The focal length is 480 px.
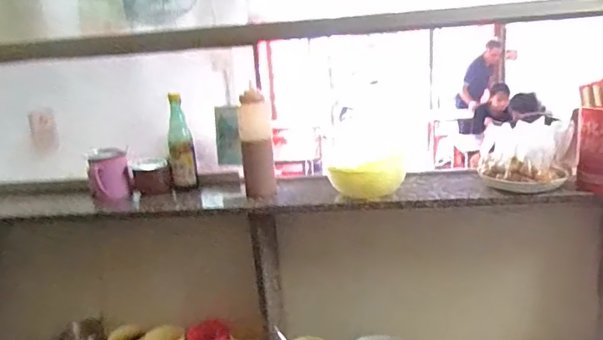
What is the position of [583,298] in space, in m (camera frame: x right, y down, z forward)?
(0.723, 0.329, 1.215)

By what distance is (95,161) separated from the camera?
4.023 ft

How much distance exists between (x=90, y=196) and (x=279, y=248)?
583 millimetres

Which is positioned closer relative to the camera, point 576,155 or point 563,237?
point 576,155

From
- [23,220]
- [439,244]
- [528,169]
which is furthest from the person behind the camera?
[439,244]

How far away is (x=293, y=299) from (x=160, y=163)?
50.7 cm

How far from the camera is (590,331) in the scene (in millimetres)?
1203

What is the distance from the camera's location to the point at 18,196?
45.84 inches

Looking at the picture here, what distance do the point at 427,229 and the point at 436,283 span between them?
16.1cm

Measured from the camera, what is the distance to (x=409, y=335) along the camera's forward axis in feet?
4.409

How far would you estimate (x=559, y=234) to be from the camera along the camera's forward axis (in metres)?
1.235

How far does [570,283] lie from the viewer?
1.229 meters

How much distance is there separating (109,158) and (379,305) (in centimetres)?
83.8

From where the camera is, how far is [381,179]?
1012 mm

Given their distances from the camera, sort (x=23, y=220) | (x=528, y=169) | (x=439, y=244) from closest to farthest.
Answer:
(x=528, y=169) < (x=23, y=220) < (x=439, y=244)

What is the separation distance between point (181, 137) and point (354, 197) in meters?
0.448

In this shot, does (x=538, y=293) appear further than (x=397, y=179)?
Yes

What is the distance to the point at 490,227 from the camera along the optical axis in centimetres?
128.6

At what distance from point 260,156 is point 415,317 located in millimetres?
653

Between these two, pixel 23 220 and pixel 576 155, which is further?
pixel 23 220

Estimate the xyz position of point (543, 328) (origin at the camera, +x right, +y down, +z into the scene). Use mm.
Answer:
(642, 421, 1261)

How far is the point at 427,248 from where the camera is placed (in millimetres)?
1317

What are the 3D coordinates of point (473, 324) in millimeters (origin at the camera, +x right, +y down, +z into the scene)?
(479, 429, 1325)
